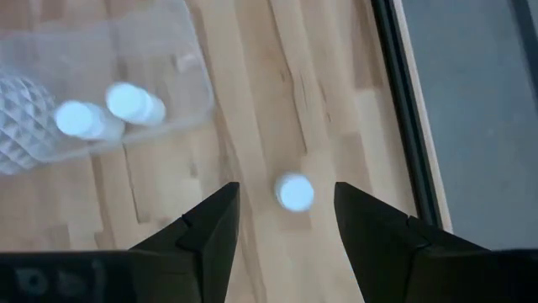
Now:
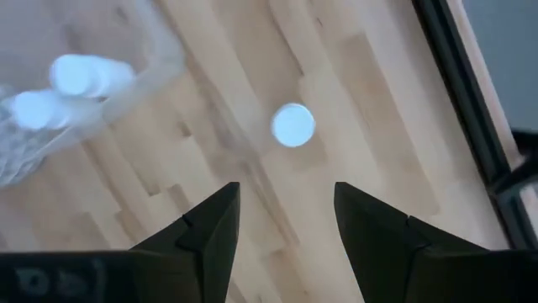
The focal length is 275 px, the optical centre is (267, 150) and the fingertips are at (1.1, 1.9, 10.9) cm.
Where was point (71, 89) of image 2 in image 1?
[116, 111]
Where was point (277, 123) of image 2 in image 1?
[278, 187]
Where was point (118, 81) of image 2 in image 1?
[156, 115]
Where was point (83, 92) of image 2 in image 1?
[126, 116]
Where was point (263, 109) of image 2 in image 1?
[267, 172]
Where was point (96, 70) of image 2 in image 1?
[144, 101]
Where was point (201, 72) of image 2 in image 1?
[224, 127]
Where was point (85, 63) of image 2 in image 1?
[137, 93]
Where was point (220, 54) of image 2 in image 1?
[245, 117]
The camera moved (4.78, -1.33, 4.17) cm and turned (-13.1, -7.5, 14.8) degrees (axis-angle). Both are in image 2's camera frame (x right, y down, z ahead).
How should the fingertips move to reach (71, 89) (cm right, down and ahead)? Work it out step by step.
In image 1: (116, 111)
Lens distortion: small
Corrected for the turn = (116, 111) rotated by (13.1, 7.5, -14.8) degrees = (142, 85)
Disparity in x = 142 - 71 = 71 px
Pixels from centre = 142 - 267 = -125 px
Depth = (focal length × move right - pixels from centre × move ahead) / disparity = (275 × 4.78 - (-125) × 4.17) / 71 = (1314.5 - (-521.25)) / 71 = 1835.75 / 71 = 25.9 cm
Right of the camera ≈ -18.9 cm
Down from the camera ≈ -5.8 cm
Offset = (right, down, depth) - fingertips = (-18.9, -5.8, 25.9) - (1.1, 1.9, 10.9) = (-20.0, -7.7, 15.0) cm
Between the fingers? no
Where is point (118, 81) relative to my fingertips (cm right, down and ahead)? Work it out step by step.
In image 1: (156, 115)
Lens distortion: small
Corrected for the turn = (156, 115) rotated by (13.1, 7.5, -14.8) degrees = (179, 78)
Disparity in x = 179 - 118 = 61 px
Pixels from centre = 179 - 267 = -88 px
Depth = (focal length × move right - pixels from centre × move ahead) / disparity = (275 × 4.78 - (-88) × 4.17) / 61 = (1314.5 - (-366.96)) / 61 = 1681.46 / 61 = 27.6 cm
Right of the camera ≈ -15.2 cm
Down from the camera ≈ -7.0 cm
Offset = (right, down, depth) - fingertips = (-15.2, -7.0, 27.6) - (1.1, 1.9, 10.9) = (-16.3, -8.9, 16.7) cm
Between the fingers? no
